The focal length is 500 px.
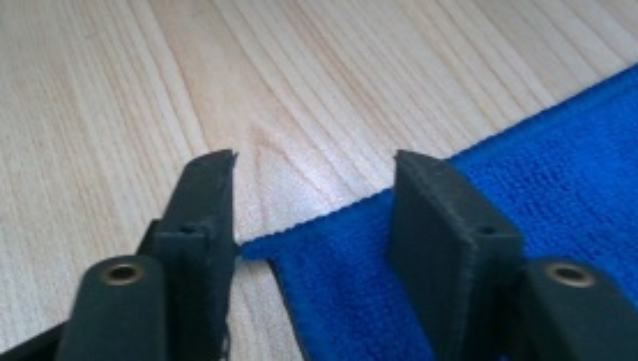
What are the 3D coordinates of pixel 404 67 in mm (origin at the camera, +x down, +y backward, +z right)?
(-32, -141, 23)

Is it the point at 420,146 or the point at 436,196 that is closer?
the point at 436,196

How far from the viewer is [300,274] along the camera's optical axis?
0.114 metres

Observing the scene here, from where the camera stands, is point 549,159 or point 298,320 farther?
point 549,159

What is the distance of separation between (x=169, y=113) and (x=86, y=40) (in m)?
0.037

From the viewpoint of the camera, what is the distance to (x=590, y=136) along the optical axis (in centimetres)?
13.4

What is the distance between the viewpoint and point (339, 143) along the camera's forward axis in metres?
0.129

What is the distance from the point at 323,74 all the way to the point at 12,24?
0.095m

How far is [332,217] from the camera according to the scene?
4.74 inches

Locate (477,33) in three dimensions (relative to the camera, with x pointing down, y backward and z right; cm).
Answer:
(-4.3, -14.8, 4.6)

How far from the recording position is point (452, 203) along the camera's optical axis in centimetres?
8.1

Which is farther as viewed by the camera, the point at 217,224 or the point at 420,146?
the point at 420,146

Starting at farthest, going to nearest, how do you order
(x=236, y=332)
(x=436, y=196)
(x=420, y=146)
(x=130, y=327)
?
(x=420, y=146)
(x=236, y=332)
(x=436, y=196)
(x=130, y=327)

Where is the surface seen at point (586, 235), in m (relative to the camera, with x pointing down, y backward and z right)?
(0.013, -0.123, 0.062)

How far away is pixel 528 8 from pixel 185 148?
0.109 meters

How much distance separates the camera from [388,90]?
137 millimetres

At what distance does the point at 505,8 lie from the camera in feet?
0.502

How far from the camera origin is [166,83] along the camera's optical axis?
0.134 meters

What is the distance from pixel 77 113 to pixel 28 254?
3.9 cm

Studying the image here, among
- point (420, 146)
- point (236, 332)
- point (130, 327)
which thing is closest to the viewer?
point (130, 327)

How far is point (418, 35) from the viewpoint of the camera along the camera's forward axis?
146 mm

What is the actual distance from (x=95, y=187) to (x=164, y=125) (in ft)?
0.078

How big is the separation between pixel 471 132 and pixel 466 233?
66 millimetres
